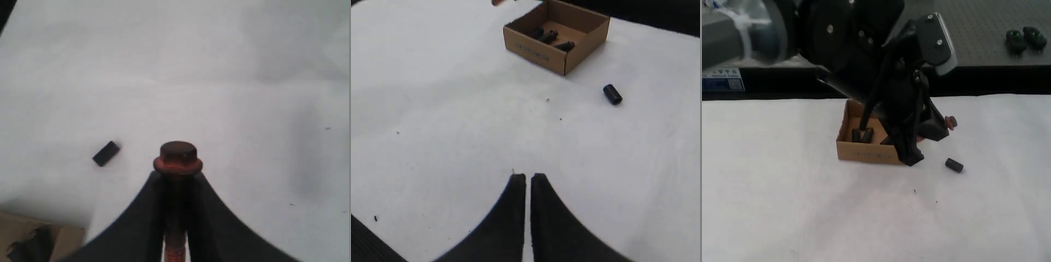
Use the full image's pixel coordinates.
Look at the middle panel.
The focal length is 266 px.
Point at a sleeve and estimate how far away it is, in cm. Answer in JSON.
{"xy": [612, 94], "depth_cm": 43.0}
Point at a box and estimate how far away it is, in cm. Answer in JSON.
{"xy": [536, 50], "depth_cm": 48.7}
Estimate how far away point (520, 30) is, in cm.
55.1
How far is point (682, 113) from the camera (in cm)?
41.5
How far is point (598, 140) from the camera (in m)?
0.39
